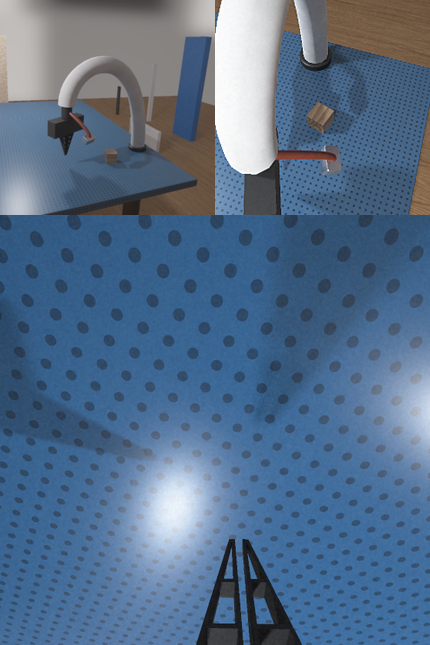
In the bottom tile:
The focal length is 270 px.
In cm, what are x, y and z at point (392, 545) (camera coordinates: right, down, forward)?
(12.2, 7.9, 18.6)

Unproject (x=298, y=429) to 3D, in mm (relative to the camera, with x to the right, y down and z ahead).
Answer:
(45, -1, 147)

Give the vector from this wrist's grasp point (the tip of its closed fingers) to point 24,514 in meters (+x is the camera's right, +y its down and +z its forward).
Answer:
(-0.142, 0.004, 0.057)

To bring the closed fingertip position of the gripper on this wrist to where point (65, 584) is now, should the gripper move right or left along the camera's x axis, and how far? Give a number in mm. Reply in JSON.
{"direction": "left", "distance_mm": 134}

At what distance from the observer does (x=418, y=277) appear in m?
0.113

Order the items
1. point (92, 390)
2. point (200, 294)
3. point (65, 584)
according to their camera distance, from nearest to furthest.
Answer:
point (200, 294)
point (92, 390)
point (65, 584)

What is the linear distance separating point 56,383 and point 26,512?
103 millimetres

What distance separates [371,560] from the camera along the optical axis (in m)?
0.194

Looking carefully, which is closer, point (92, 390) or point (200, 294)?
point (200, 294)

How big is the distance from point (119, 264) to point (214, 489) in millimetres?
127

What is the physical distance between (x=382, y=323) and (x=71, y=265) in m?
0.138

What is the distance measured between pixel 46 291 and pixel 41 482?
11.4 centimetres

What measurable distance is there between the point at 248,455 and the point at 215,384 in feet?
0.152

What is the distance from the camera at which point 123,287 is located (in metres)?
0.119

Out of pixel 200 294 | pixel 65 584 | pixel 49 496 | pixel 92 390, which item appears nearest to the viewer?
pixel 200 294

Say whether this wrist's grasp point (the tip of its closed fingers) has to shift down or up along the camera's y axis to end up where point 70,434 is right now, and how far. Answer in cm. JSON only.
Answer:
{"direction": "up", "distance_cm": 5.1}

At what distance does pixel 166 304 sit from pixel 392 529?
0.635 feet

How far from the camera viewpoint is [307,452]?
0.154 metres

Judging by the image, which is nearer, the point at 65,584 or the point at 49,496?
the point at 49,496

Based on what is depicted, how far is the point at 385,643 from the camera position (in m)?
0.245

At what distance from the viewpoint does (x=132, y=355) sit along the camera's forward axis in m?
0.133

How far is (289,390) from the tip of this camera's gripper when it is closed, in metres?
0.079

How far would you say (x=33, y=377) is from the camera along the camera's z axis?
14.0cm

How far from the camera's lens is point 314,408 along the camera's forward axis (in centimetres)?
14.1

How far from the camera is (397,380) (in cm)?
13.3

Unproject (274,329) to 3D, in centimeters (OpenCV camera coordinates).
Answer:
(2.7, -4.6, 12.4)

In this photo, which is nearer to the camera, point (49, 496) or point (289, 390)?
point (289, 390)
